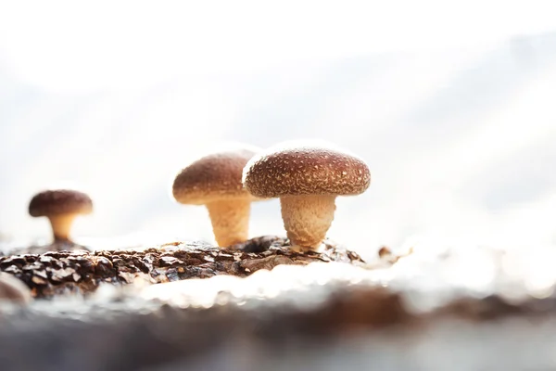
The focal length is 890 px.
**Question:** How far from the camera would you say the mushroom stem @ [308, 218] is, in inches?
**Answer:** 15.1 inches or so.

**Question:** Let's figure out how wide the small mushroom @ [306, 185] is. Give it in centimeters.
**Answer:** My estimate is 5.1 centimeters.

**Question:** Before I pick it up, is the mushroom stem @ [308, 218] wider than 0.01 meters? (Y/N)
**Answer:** Y

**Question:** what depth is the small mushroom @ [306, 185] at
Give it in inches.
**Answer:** 14.1 inches from the camera.

